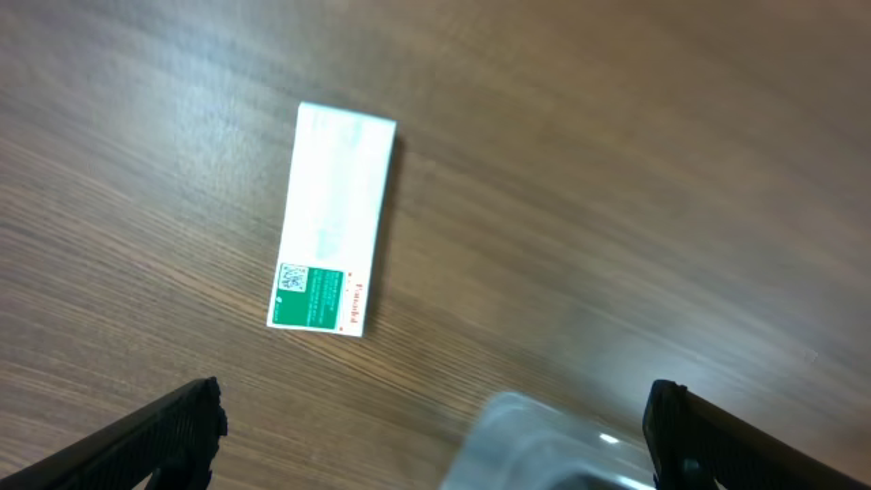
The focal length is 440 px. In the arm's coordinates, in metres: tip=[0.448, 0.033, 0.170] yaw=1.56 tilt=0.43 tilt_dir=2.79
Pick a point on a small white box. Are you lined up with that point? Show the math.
Small white box: pixel (343, 143)
Where the gripper would land: (392, 284)
Error right in the image ≈ -0.028 m
Error up in the image ≈ 0.081 m
Image right, in the arm's axes = (cos(yaw), sin(yaw)) = (cos(1.56), sin(1.56)) = (0.011, 1.000)
Image up, in the arm's axes = (-sin(yaw), cos(yaw)) = (-1.000, 0.011)
Move = error right · image right + error up · image up = -0.028 · (0.011, 1.000) + 0.081 · (-1.000, 0.011) = (-0.081, -0.027) m
Goal = tip + move = (0.448, 0.033) + (-0.081, -0.027) = (0.367, 0.006) m
Length of the move = √((-0.081)² + (-0.027)²) = 0.085 m
Lined up (within 0.02 m)? 0.085 ≥ 0.02, so no
